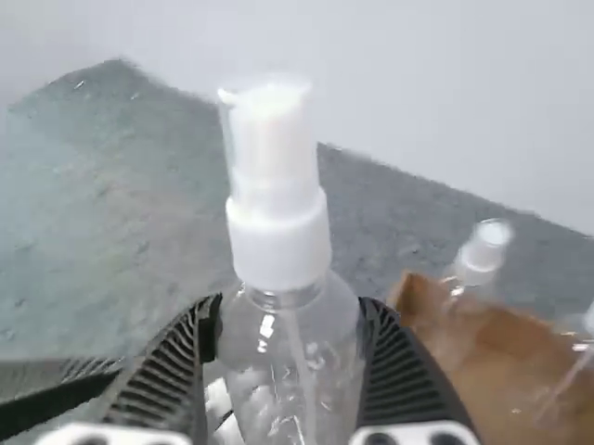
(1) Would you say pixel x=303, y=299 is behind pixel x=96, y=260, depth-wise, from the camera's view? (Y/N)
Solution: N
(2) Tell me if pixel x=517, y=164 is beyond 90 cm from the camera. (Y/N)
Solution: N
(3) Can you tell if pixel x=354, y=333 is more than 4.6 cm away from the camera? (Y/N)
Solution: Y
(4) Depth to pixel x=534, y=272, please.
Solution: 47.3 cm
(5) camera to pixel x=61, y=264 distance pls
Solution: 47.2 cm
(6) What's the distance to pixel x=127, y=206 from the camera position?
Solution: 54.7 cm
